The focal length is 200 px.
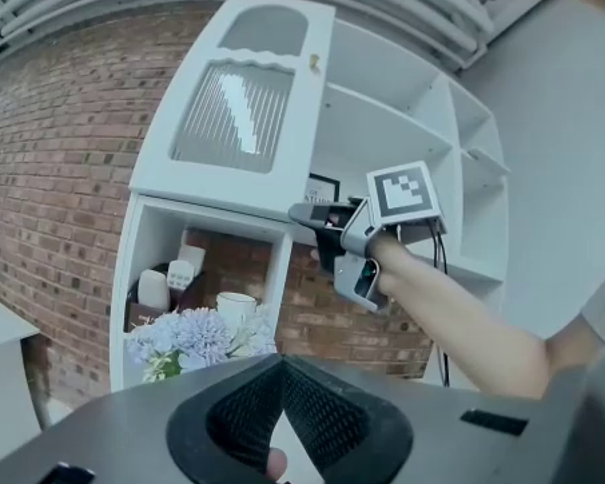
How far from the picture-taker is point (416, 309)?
0.211 metres

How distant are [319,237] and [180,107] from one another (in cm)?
33.8

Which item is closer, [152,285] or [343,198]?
[152,285]

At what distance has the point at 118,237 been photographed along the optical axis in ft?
1.657

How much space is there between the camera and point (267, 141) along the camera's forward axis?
325 millimetres

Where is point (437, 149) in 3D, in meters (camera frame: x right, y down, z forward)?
(0.376, -0.259, 0.496)

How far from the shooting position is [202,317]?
20.0 cm

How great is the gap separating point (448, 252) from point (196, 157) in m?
0.573

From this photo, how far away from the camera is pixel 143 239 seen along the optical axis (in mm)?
296

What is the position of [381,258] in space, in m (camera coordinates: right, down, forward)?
(0.090, 0.018, 0.225)

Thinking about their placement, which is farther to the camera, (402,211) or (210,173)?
(210,173)

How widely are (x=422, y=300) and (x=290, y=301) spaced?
47.0cm

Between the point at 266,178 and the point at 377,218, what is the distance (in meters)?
0.190

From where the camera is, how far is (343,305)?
0.669 metres

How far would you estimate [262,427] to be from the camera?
7.4 cm

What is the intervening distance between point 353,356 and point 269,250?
1.598ft

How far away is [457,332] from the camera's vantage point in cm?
17.8

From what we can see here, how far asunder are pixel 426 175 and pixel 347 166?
1.565 ft

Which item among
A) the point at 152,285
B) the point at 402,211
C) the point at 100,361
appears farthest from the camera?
the point at 100,361

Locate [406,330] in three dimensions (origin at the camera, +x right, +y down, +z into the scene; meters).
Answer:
(0.423, 0.345, 0.727)

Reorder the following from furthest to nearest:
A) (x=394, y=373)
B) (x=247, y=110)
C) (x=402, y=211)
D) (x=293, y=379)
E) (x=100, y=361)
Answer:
(x=394, y=373), (x=100, y=361), (x=247, y=110), (x=402, y=211), (x=293, y=379)

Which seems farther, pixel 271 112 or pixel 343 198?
pixel 343 198

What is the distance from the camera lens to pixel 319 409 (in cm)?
7.0
